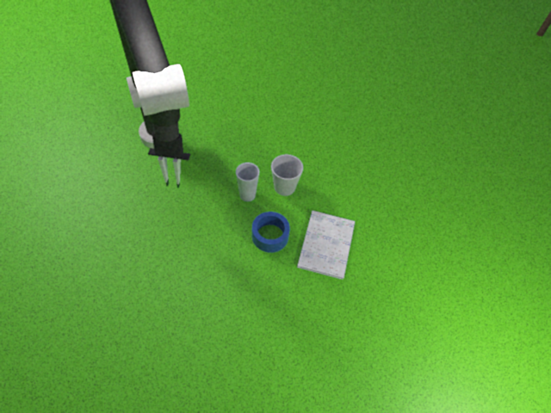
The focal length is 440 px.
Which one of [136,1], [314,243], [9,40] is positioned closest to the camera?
[136,1]

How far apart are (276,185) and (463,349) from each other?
652mm

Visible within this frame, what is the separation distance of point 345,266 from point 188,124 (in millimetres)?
698

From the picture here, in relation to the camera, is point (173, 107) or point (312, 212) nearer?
point (173, 107)

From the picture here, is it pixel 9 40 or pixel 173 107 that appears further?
pixel 9 40

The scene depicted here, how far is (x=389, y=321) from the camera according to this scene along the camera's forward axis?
1.12m

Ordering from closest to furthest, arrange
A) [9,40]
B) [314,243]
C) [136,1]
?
1. [136,1]
2. [314,243]
3. [9,40]

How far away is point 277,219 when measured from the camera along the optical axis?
48.25 inches

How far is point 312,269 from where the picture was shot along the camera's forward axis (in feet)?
3.88

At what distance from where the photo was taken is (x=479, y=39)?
1.80 m

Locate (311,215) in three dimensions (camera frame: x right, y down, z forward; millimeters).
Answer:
(103, 26, 1271)

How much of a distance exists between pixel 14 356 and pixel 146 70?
0.73 metres

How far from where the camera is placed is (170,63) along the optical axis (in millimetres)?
1618

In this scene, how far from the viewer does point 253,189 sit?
125.0 cm

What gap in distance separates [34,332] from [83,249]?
0.23 metres

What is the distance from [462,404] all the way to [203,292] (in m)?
0.67

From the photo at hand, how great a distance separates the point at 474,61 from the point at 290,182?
3.304 ft

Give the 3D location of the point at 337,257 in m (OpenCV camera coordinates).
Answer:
(0.170, 0.140, 1.200)

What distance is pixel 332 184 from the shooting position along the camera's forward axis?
134.9 cm

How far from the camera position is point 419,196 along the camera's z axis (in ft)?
4.40

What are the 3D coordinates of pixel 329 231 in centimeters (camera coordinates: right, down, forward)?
(15.3, 7.0, 124.5)

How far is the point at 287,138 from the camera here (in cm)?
144.2
